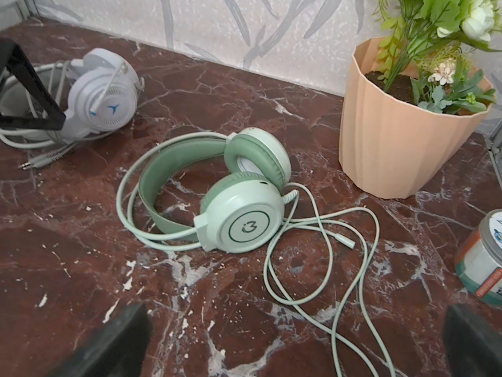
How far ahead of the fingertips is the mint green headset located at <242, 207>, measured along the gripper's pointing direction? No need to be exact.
around 21 centimeters
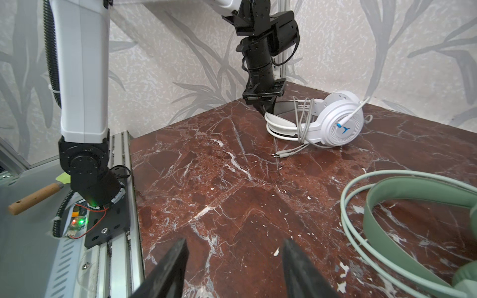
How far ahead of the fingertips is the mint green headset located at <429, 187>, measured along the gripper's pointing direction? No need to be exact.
around 13 centimeters
